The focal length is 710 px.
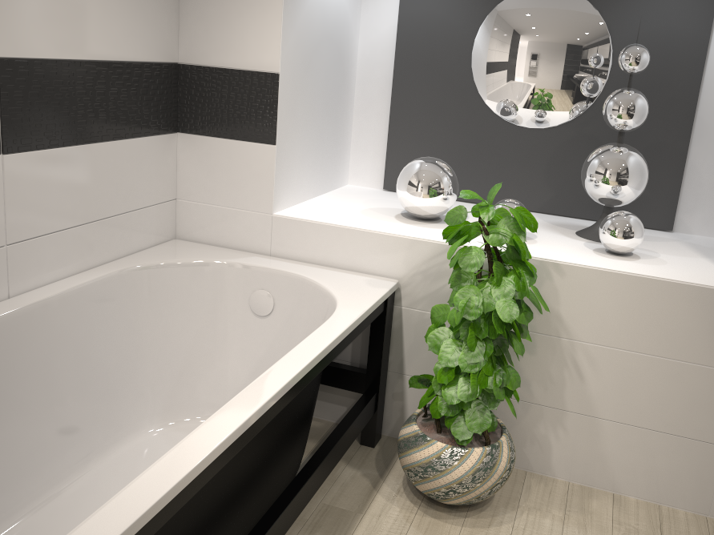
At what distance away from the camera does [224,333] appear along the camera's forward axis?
9.33ft

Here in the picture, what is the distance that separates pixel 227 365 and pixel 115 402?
0.44 meters

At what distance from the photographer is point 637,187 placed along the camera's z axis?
2.76 m

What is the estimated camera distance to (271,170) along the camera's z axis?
111 inches

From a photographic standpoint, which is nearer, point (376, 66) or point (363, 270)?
point (363, 270)

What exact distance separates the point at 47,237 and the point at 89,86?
0.53 metres

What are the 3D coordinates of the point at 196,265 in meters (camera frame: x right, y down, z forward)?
(-0.62, -0.01, 2.78)

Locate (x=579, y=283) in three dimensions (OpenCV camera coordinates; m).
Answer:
(0.79, 0.06, 2.51)

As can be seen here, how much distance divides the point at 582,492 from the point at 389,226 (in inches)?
48.5

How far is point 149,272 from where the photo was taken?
2696 millimetres

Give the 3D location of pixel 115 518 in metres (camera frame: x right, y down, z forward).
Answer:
(-0.42, 0.44, 1.28)

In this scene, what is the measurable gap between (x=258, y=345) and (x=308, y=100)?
1046 mm

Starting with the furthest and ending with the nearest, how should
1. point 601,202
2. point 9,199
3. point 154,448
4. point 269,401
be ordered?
point 601,202, point 154,448, point 9,199, point 269,401

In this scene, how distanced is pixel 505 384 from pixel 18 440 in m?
1.53

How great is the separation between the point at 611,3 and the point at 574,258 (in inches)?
47.5

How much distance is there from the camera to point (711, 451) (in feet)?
8.18

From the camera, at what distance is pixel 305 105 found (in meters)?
2.98

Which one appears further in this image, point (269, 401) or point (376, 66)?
point (376, 66)

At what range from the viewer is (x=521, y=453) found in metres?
2.75

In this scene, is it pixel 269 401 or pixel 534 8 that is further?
pixel 534 8

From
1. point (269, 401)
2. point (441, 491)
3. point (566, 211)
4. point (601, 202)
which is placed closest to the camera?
point (269, 401)

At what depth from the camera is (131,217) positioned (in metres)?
2.74

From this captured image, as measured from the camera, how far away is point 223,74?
279 cm
